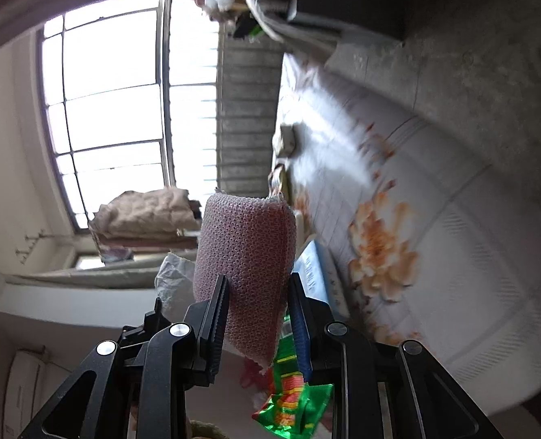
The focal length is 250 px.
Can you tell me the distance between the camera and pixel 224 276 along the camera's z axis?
0.374ft

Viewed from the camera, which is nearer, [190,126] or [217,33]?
[217,33]

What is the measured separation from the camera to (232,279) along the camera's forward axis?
115mm

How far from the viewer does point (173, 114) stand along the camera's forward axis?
1.933 metres

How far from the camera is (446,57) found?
12.9 cm

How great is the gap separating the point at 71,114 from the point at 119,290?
1773 millimetres

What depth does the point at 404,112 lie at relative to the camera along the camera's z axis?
0.188 m

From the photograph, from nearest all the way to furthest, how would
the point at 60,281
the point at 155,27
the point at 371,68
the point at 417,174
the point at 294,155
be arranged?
1. the point at 417,174
2. the point at 371,68
3. the point at 294,155
4. the point at 60,281
5. the point at 155,27

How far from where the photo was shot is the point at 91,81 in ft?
5.090

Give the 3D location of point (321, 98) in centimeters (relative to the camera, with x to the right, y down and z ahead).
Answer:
(7.5, -17.7, 33.1)

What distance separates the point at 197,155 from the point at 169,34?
1.168m

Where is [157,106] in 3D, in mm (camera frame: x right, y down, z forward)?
(-988, -1001, 1884)

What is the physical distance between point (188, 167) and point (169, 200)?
49.3cm

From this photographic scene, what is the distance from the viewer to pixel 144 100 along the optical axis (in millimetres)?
1820

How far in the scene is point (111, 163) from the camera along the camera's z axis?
2.042 meters

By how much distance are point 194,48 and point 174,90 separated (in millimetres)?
402

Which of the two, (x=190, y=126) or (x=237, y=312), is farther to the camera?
(x=190, y=126)

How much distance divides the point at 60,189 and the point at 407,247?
2977 millimetres

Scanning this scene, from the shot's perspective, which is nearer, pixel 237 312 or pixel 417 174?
pixel 237 312

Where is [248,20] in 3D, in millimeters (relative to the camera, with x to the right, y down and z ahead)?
(-119, -1180, 1133)

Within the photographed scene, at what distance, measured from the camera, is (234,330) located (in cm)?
11.5

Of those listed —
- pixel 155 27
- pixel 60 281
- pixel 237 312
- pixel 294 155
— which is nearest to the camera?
pixel 237 312

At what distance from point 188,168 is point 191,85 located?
0.791 m
